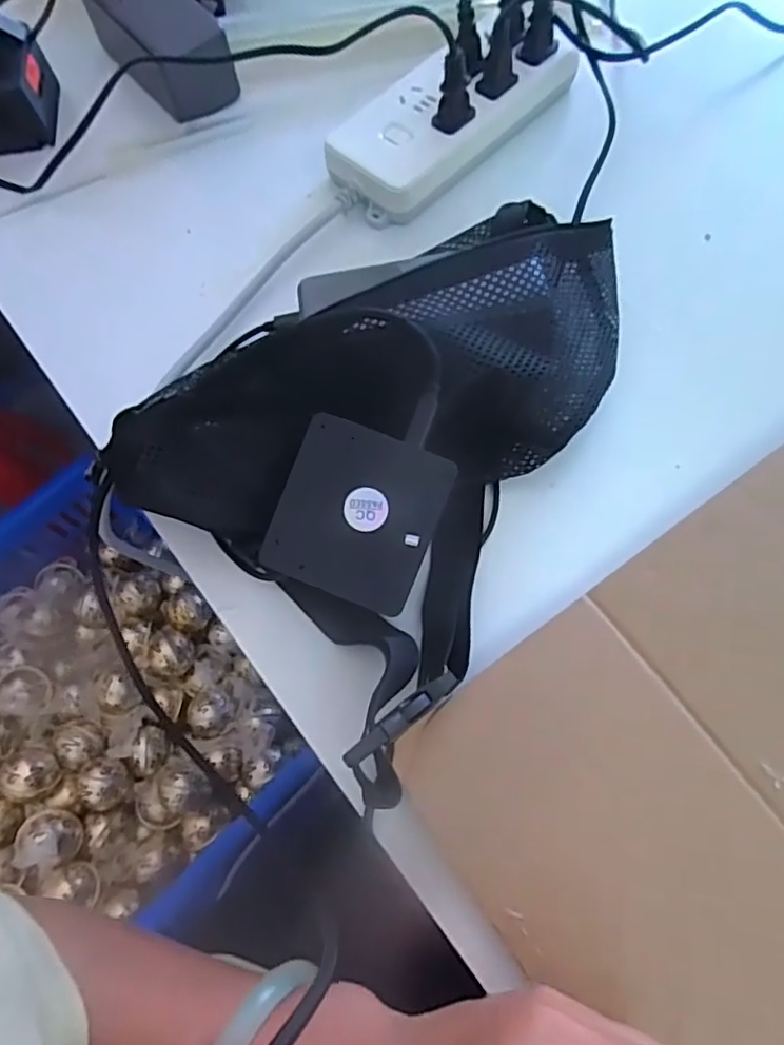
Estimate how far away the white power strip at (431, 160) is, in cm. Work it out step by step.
Endpoints: (367, 200), (561, 41)
Real size ≈ 17.4 cm
Size in pixels = √((561 - 367)² + (200 - 41)²) = 251 px
Focal length ≈ 640 px
Depth = focal length × real size / size in pixels = 640 × 17.4 / 251 = 44.4 cm
